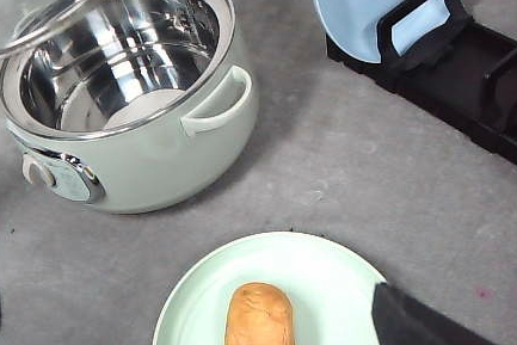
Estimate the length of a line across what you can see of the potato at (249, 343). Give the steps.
Real span ≈ 5.1 cm
Edge pixels: (225, 343), (294, 343)
Span in pixels = 294 − 225 = 69 px
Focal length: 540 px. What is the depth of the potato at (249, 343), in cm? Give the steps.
Distance = focal length × real span / span in pixels = 540 × 5.1 / 69 = 39.9 cm
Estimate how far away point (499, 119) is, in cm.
47.9
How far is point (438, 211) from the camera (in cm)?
47.0
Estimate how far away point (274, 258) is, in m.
0.469
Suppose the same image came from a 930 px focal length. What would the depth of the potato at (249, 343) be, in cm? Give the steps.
Distance = focal length × real span / span in pixels = 930 × 5.1 / 69 = 68.7 cm
